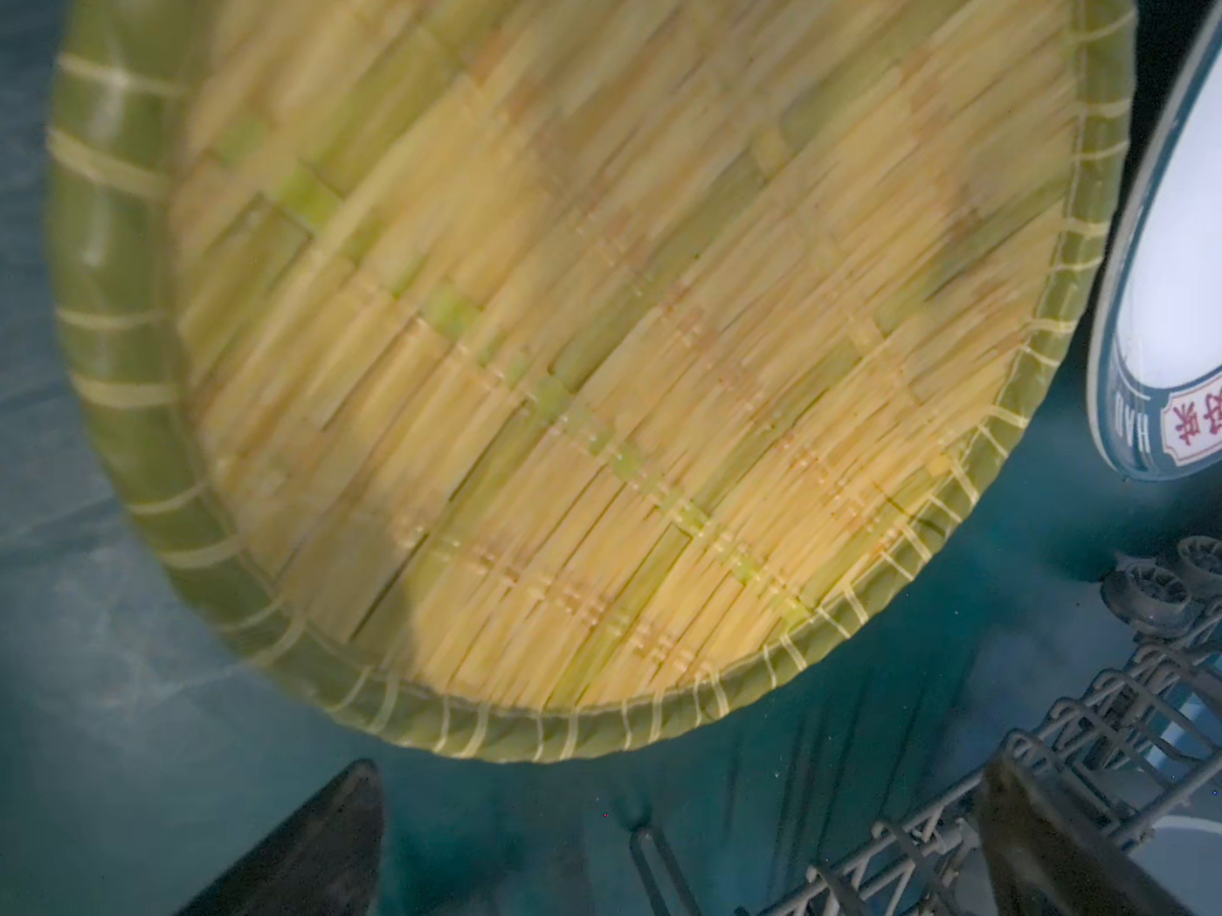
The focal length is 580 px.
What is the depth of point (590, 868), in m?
0.196
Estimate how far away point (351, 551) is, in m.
0.098
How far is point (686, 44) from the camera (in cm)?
8.6
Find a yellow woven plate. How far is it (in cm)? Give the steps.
Pixel: (583, 201)
Endpoints: (58, 314), (1079, 314)
Size in the image = 1079 - 58 = 1021 px
True size: about 17.6 cm
Depth = focal length * true size / size in the image = 580 * 17.6 / 1021 = 10.0 cm
